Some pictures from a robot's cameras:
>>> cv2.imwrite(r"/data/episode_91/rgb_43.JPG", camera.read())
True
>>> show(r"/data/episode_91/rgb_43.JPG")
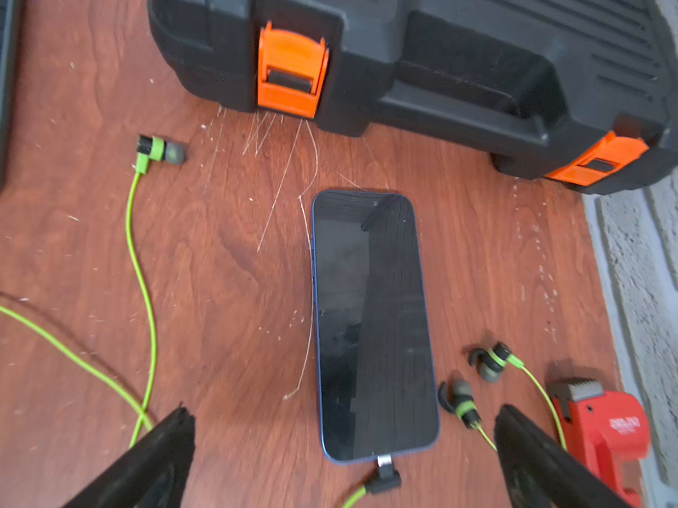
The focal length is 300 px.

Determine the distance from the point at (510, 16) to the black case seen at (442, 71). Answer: Roughly 45 mm
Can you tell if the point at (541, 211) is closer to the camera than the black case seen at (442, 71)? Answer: No
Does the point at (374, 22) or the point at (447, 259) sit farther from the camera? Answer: The point at (447, 259)
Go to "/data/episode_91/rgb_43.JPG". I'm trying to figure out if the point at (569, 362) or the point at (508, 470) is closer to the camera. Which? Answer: The point at (508, 470)
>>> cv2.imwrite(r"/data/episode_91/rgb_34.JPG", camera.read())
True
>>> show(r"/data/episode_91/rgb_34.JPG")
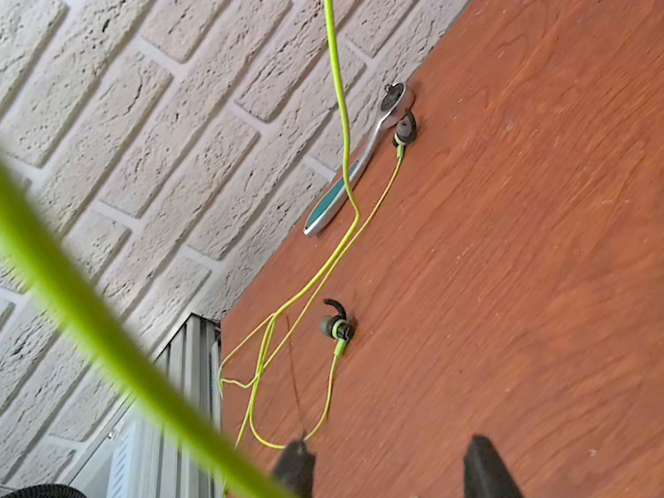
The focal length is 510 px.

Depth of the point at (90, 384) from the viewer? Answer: Roughly 606 mm
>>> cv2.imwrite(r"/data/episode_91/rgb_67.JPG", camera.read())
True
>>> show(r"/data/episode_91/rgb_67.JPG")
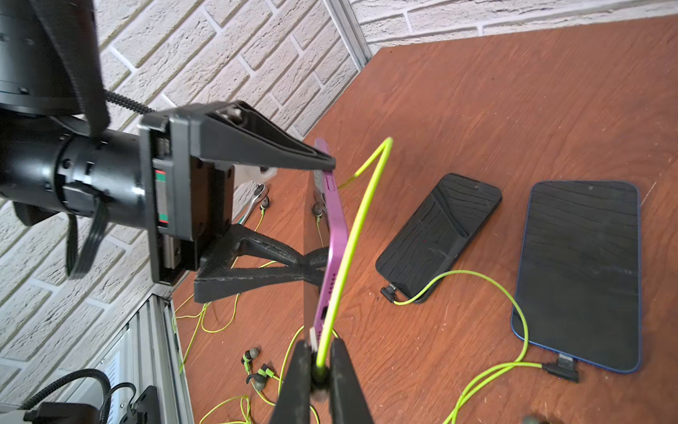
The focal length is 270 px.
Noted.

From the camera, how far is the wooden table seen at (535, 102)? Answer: Roughly 335 mm
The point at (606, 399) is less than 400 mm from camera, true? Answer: Yes
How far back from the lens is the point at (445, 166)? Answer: Roughly 353 mm
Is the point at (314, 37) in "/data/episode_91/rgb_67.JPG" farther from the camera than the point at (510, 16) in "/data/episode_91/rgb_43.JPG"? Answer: Yes
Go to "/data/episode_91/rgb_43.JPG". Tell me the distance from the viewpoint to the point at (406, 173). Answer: Roughly 223 mm
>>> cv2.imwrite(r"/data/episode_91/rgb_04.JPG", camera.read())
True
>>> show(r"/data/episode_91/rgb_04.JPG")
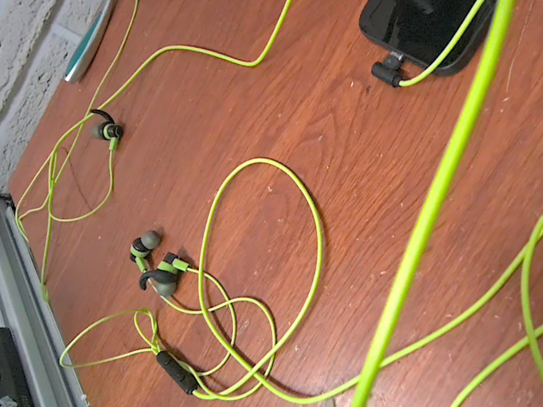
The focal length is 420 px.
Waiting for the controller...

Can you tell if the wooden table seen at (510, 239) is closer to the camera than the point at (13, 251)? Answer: Yes
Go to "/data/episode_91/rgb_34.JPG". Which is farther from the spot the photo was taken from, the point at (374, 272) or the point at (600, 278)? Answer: The point at (374, 272)
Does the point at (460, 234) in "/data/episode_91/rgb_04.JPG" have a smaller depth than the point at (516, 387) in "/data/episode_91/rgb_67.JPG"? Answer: Yes
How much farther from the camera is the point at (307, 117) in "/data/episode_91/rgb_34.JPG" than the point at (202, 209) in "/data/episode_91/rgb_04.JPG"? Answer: 229 mm
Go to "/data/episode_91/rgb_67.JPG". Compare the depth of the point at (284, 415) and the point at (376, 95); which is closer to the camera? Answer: The point at (284, 415)
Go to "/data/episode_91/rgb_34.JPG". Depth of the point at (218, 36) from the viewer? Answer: Roughly 452 mm
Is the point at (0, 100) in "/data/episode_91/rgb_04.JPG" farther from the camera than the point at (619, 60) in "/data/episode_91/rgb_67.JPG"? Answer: Yes
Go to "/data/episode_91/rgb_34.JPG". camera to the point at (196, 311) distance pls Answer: Roughly 588 mm
